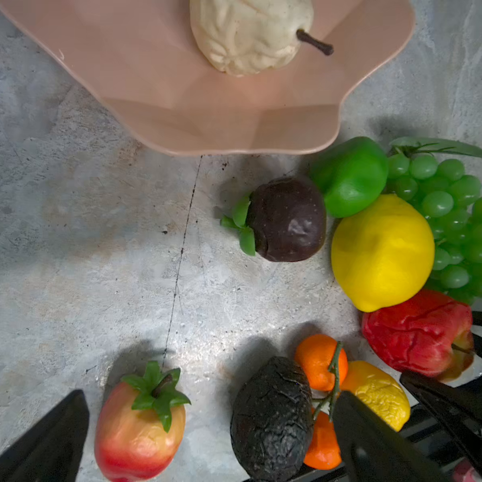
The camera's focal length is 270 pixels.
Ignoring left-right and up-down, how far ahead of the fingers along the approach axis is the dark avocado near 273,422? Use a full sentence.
Counting only the direction the gripper points, the dark avocado near 273,422 is ahead of the jaw tips by 54 mm.
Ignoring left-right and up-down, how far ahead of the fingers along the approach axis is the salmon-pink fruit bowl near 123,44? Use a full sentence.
Counting only the direction the gripper points, the salmon-pink fruit bowl is ahead of the jaw tips by 152 mm.
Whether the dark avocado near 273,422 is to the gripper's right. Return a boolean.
true
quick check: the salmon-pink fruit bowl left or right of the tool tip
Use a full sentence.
To line up with the salmon-pink fruit bowl, the gripper must shift left.
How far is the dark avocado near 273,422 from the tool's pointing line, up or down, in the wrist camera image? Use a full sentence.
In gripper coordinates, the vertical delta from the gripper's pointing axis to the dark avocado near 273,422 is 96 mm down.
